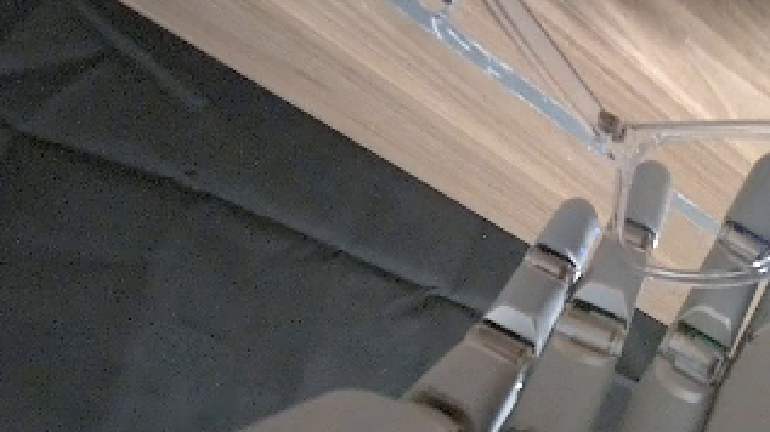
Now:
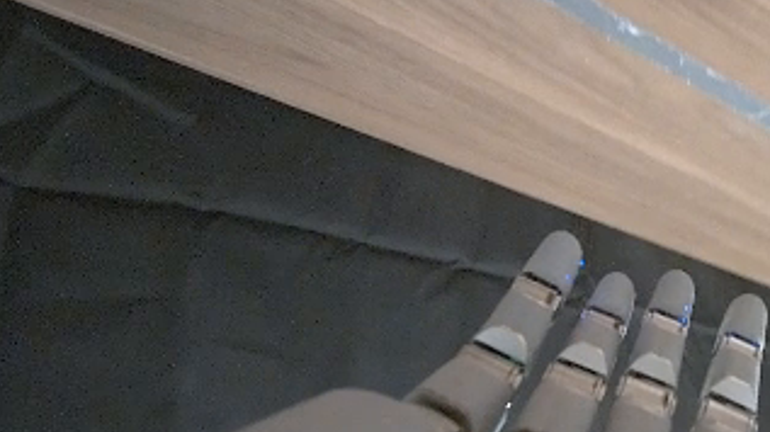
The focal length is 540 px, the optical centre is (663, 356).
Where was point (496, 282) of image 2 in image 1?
[468, 314]
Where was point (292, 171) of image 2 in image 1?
[290, 170]
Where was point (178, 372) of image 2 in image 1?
[129, 340]
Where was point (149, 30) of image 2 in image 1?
[174, 19]
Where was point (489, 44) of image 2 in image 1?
[480, 120]
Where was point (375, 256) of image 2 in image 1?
[353, 267]
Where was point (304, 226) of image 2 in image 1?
[290, 225]
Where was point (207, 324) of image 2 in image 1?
[170, 299]
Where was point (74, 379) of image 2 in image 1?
[23, 326]
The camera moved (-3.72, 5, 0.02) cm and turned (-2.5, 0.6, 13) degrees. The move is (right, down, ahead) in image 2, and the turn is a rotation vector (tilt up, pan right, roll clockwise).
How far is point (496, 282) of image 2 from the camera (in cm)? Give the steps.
Match in image 1: (468, 314)
Lens distortion: small
With the camera's turn undone = (468, 314) rotated by (2.5, -0.6, -13) degrees = (454, 336)
Parallax in y = 336 − 282 = 54 px
Pixels from centre = 336 − 356 = -20 px
Depth = (focal length × move down − pixels from centre × move ahead) / parallax = (540 × 5 − (-20) × 0.02) / 54 = (2700 − (-0.4)) / 54 = 2700.4 / 54 = 50.0 cm
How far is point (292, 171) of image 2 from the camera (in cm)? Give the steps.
Match in image 1: (290, 170)
Lens distortion: small, but non-square pixels can throw off triangulation
Depth ≈ 42.4 cm
